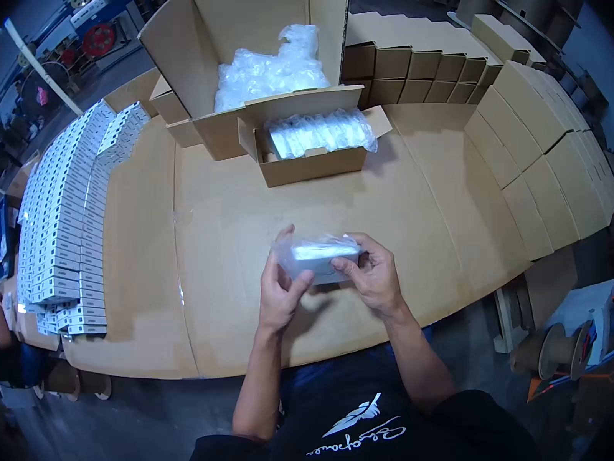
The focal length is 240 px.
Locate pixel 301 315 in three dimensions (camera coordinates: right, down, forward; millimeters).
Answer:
(-10, 158, 424)

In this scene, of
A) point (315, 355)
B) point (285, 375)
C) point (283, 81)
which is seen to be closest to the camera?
point (315, 355)

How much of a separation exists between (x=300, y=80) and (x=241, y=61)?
0.606 ft

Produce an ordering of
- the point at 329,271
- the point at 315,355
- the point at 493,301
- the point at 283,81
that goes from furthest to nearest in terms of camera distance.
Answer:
the point at 493,301, the point at 283,81, the point at 315,355, the point at 329,271

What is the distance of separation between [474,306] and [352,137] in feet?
4.015

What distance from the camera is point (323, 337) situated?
40.5 centimetres

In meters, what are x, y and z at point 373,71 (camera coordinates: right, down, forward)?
(0.158, -0.374, 0.451)

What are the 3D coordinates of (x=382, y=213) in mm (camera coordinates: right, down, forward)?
(159, -37, 481)

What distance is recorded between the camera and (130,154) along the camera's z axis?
562mm

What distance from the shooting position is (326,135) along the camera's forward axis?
16.85 inches

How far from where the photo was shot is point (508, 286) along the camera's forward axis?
0.989 m

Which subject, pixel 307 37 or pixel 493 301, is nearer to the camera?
pixel 307 37

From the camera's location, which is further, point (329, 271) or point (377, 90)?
point (377, 90)

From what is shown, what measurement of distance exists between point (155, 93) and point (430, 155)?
0.683m

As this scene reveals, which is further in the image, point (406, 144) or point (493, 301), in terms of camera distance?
point (493, 301)

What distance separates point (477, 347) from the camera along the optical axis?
1052 millimetres

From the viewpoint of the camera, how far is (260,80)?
0.481 meters

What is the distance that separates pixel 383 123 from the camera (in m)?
0.414

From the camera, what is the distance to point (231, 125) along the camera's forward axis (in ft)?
1.355

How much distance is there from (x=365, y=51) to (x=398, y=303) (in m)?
0.502

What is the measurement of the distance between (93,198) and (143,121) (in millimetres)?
301

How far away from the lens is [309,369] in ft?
1.450

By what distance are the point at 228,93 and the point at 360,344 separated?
0.635 m
